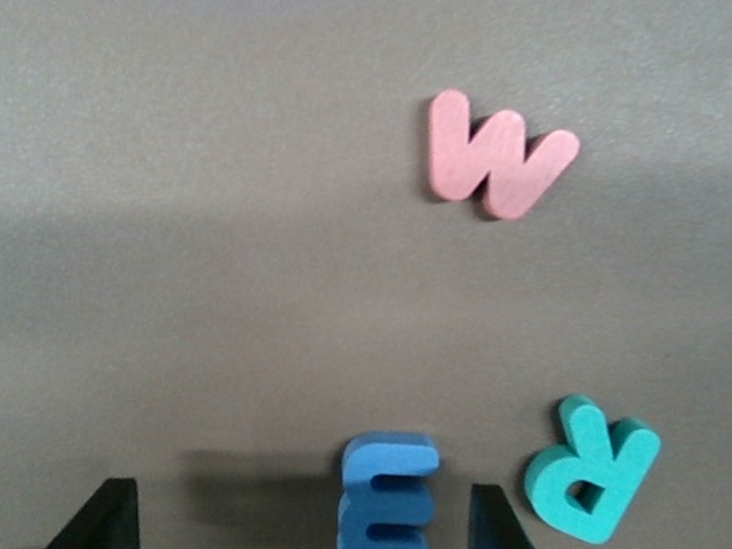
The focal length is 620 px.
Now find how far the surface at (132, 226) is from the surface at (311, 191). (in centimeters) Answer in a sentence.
Between the surface at (311, 191) and the surface at (132, 226), the distance is 4.5 cm.
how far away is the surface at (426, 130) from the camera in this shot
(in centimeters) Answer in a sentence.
The camera sees the surface at (426, 130) at a depth of 15.2 cm.
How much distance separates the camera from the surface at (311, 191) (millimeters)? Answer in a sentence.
Along the camera's viewing axis, the surface at (311, 191) is 153 mm out.
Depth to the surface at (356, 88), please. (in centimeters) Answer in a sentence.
The range from the camera to the surface at (356, 88) is 15.0 cm.
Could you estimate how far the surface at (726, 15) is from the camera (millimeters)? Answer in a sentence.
The surface at (726, 15) is at a depth of 151 mm.
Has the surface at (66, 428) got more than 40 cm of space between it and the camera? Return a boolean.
false
